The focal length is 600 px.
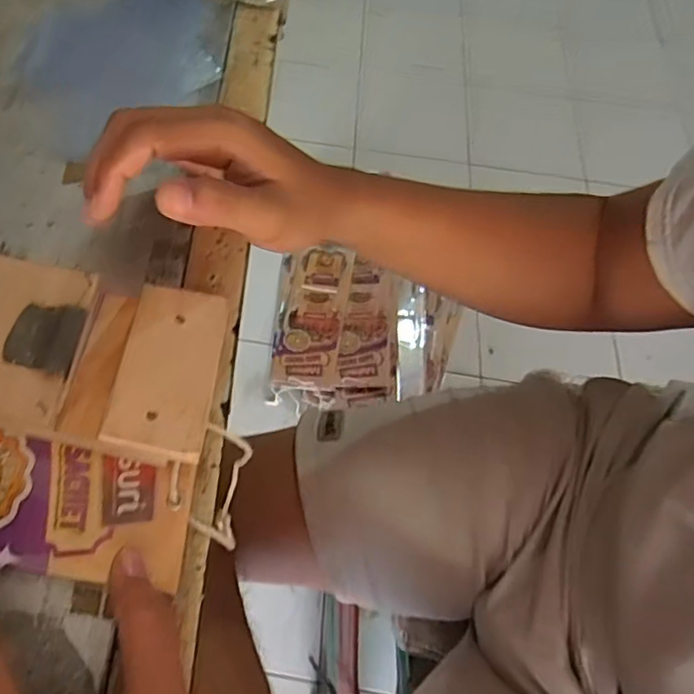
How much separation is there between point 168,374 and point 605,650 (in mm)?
347

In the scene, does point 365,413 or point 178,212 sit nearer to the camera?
point 178,212

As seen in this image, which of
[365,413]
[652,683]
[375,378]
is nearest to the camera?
[652,683]

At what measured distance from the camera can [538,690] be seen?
480mm

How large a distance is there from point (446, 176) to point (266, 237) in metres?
1.459

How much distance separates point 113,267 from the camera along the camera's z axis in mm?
327

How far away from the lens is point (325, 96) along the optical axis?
1.918 metres

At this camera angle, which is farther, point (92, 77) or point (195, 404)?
point (92, 77)

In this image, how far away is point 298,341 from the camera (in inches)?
50.89

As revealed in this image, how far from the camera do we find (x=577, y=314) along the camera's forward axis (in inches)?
19.11

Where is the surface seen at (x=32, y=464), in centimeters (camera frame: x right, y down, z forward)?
(-15.3, 5.6, 26.8)

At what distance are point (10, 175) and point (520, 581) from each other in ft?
1.514

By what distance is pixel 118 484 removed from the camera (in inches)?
10.85

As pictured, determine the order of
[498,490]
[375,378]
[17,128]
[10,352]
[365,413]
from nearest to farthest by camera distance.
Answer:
[10,352], [17,128], [498,490], [365,413], [375,378]

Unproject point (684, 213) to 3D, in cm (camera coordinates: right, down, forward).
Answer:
(18.0, -7.8, 37.8)

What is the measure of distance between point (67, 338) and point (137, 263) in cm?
8.4

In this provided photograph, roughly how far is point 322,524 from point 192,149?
1.100 feet

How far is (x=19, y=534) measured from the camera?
25.6cm

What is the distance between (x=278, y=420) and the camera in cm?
125.9

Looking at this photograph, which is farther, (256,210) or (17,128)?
(17,128)

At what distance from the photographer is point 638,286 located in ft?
1.548

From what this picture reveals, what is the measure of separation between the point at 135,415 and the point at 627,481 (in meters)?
0.376

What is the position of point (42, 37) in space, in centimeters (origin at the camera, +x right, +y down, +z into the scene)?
(-21.7, -22.0, 37.1)
